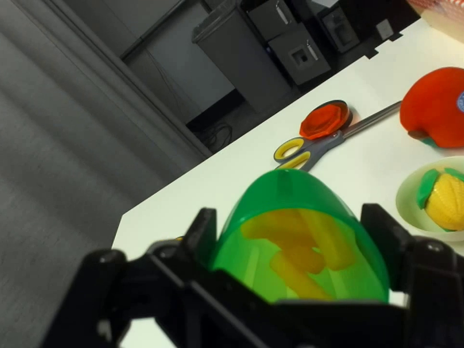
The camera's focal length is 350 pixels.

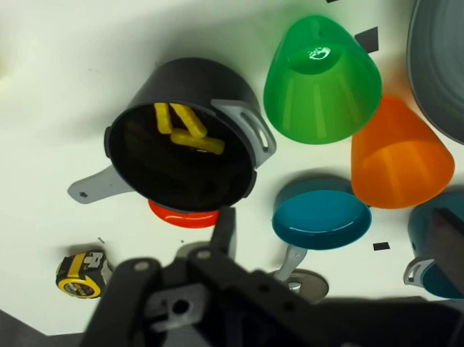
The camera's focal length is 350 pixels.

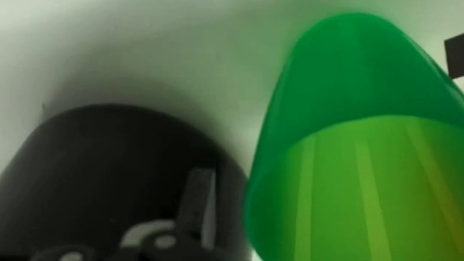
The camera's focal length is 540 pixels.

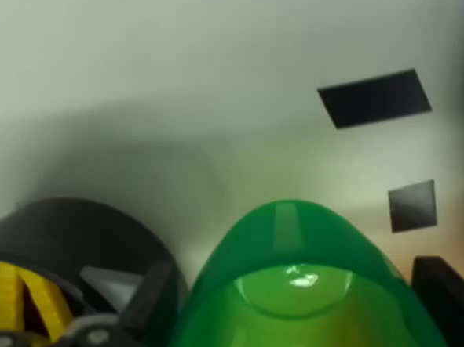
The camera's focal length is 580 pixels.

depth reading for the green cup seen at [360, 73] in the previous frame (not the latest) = 0.14m
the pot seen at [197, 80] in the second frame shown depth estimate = 0.26m
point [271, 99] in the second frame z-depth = 0.25m
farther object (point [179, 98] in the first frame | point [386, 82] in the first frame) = point [179, 98] in the first frame
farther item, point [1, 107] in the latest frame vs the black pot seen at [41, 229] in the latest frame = point [1, 107] in the latest frame
